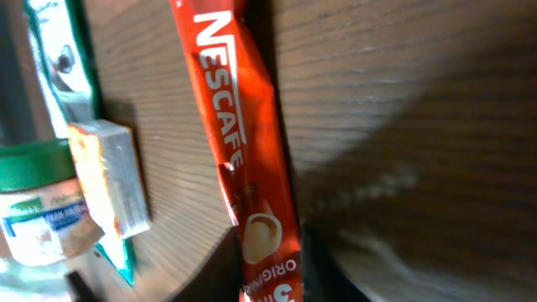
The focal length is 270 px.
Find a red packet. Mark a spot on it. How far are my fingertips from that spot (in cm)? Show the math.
Where the fingertips would meet: pixel (265, 249), depth ≈ 9.5 cm
Red packet: pixel (232, 85), depth ≈ 8.7 cm
Ahead = object depth - fingertip depth = 8.7 - 9.5 = -0.8 cm
Right of the fingertips ≈ -1.1 cm
Down from the fingertips ≈ -5.6 cm
Total distance = sqrt(ahead^2 + right^2 + down^2) = sqrt((-0.8)^2 + (-1.1)^2 + (-5.6)^2) = 5.8 cm
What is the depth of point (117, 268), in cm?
25.3
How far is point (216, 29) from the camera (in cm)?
8.5
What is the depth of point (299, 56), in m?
0.081
